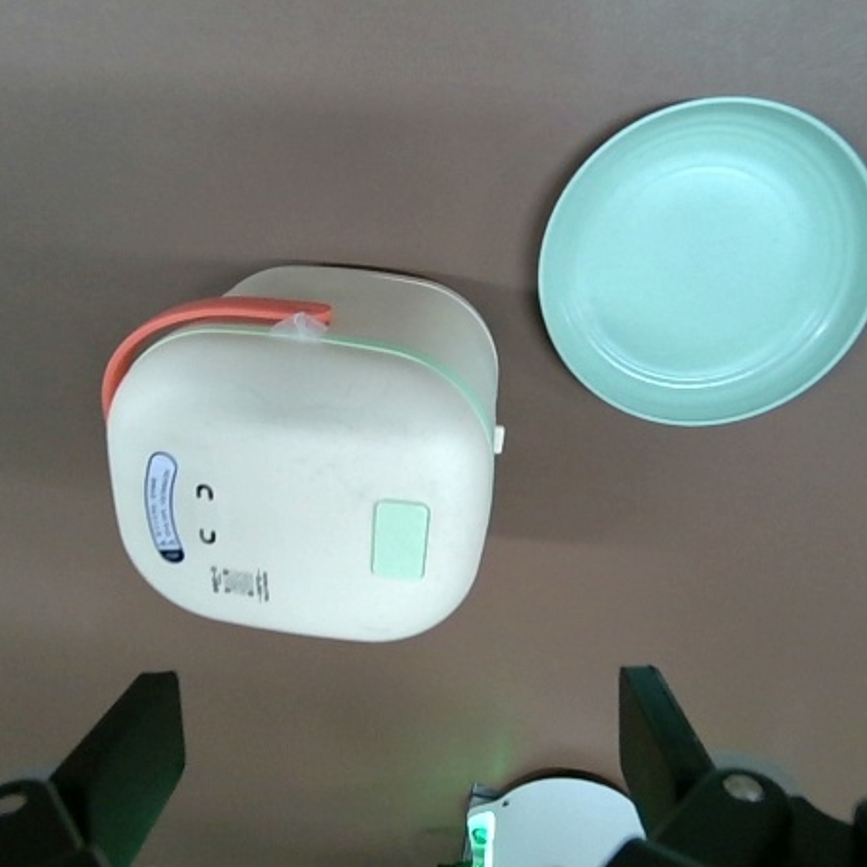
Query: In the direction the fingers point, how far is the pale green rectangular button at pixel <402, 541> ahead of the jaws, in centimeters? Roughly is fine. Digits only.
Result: 19
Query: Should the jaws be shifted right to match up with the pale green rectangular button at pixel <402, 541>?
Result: no
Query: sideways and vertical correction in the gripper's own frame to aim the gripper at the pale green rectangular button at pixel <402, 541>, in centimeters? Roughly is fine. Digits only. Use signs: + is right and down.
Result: (-2, 4)
